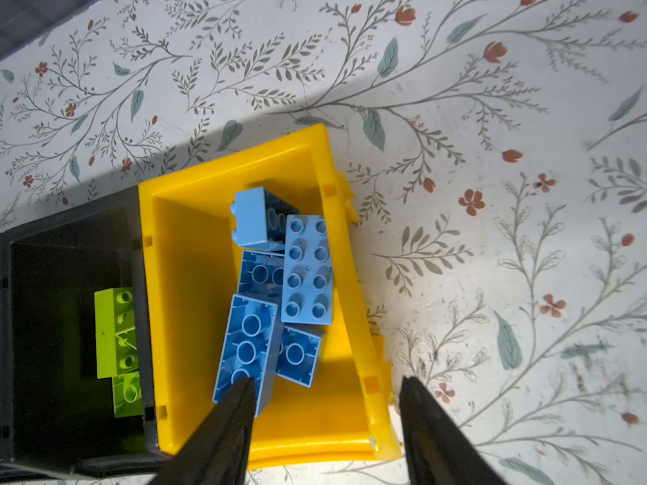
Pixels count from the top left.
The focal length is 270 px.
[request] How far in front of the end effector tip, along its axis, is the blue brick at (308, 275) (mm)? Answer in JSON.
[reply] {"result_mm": 80}
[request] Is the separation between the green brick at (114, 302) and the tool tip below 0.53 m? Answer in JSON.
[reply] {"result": true}
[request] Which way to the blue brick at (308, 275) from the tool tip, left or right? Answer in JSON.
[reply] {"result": "left"}
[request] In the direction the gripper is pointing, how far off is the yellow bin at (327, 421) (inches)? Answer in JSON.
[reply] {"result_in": 1.7}
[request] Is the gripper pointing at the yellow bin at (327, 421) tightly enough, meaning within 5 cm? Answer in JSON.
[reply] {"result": false}
